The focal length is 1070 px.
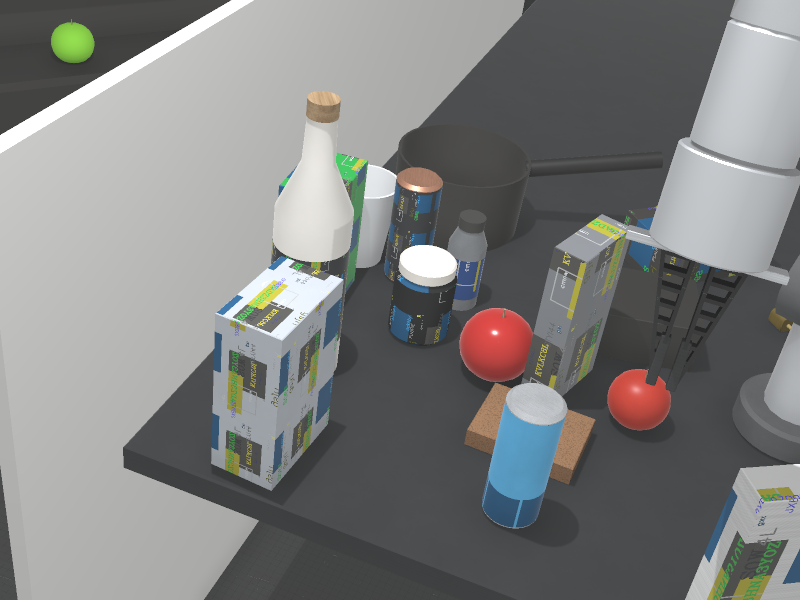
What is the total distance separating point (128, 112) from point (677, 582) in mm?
678

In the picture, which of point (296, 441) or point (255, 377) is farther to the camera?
point (296, 441)

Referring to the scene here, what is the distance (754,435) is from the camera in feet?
3.59

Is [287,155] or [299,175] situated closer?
[299,175]

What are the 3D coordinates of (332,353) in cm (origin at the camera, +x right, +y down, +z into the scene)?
(-6.3, 5.0, 99.2)

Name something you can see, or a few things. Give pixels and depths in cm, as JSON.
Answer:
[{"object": "bottle", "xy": [468, 257], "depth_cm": 119.4}, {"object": "can", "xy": [523, 454], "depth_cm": 91.2}]

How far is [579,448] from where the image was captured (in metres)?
1.04

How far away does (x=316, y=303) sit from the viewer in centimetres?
91.6

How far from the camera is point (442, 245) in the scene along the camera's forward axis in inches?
52.56

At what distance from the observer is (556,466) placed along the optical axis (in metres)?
1.02

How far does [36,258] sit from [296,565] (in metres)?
0.97

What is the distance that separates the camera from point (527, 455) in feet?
2.99

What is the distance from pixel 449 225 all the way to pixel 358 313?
0.612 feet

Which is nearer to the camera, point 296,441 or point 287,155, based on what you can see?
point 296,441

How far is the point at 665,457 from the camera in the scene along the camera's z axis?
1.07 meters

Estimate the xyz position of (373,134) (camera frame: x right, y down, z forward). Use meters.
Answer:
(-0.045, -0.280, 1.809)

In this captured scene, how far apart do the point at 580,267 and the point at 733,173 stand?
377 mm

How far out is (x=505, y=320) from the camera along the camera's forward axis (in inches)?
43.48
